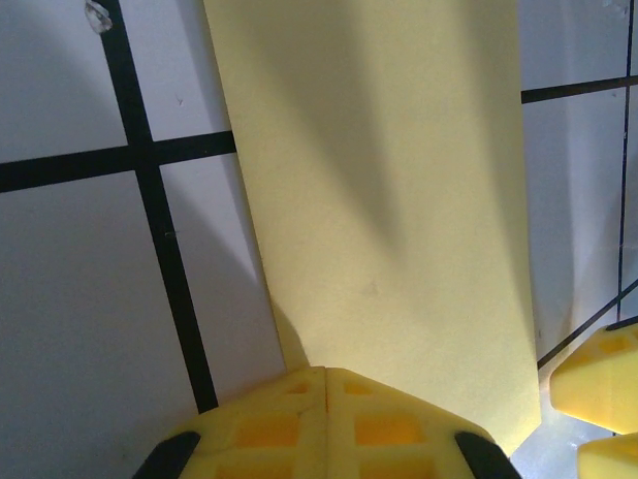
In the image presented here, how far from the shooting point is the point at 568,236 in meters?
0.160

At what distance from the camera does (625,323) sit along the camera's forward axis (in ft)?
0.548

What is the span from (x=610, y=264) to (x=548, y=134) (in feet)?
0.285

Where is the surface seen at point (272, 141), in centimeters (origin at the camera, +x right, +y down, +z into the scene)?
(-0.9, -1.9, 8.0)

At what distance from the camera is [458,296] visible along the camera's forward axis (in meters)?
0.122

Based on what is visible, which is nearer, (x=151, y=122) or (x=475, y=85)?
(x=151, y=122)

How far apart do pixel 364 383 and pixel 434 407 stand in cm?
1.4

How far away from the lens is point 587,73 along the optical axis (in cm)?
15.2

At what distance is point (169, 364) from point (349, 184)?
0.173 feet

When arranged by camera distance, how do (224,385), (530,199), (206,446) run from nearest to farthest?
(206,446) < (224,385) < (530,199)

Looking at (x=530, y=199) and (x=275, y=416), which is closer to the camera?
(x=275, y=416)

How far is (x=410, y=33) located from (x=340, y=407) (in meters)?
0.085

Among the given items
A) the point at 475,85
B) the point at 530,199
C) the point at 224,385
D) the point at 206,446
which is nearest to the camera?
the point at 206,446

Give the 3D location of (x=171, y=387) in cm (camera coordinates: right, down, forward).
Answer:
(-2.7, 2.7, 7.5)

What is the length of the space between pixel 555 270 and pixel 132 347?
0.151 metres

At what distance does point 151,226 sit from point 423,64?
2.99 inches

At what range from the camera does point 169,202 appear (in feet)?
0.231

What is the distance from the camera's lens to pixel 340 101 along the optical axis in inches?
3.48

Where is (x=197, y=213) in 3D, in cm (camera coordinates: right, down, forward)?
(-2.2, -0.5, 7.3)

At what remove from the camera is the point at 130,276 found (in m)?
0.068

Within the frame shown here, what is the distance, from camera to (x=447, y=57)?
106 mm

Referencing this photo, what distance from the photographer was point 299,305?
8.9 centimetres

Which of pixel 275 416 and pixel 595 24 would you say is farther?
pixel 595 24
